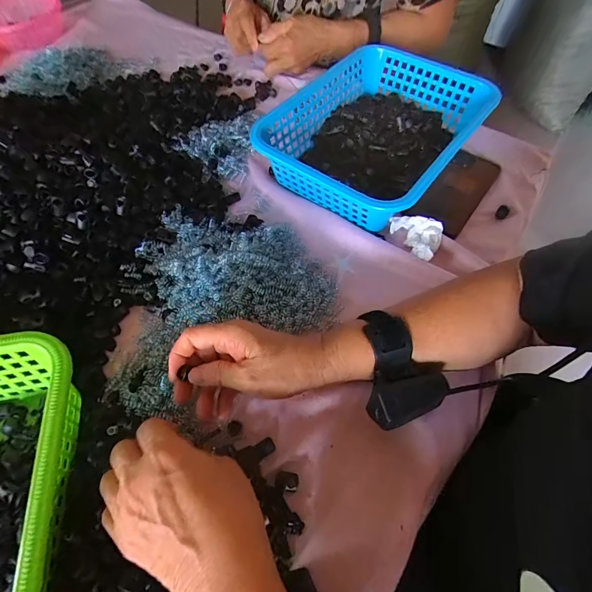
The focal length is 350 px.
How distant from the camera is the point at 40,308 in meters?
0.344

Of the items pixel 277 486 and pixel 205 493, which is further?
pixel 277 486

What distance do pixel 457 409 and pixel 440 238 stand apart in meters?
0.199

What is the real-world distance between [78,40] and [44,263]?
0.699 metres

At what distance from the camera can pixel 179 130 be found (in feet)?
1.597

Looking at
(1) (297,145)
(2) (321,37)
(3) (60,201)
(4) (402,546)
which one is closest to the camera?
(4) (402,546)

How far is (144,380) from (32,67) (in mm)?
634

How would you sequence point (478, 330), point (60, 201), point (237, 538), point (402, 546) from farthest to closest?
point (60, 201) > point (478, 330) > point (402, 546) > point (237, 538)

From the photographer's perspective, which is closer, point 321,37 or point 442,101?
point 442,101

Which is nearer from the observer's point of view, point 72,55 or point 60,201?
point 60,201

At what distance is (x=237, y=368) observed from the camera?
0.924 feet

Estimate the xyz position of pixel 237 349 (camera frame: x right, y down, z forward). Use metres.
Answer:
(-0.048, 0.044, 0.286)

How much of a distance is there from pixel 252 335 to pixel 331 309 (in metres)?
0.122

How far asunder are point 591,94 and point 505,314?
59.99 inches

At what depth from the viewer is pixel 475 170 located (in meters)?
0.491

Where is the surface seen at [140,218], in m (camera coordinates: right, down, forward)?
(-0.183, -0.091, 0.407)

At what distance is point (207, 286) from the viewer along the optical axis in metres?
0.367

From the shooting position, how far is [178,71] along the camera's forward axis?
633 millimetres

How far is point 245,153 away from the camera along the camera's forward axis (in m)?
0.505

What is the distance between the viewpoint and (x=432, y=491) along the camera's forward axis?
0.951ft

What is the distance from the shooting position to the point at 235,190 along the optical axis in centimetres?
47.8

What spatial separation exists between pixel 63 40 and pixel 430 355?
3.189 ft

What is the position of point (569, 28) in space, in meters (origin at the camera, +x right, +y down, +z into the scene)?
(0.835, -0.819, 1.055)
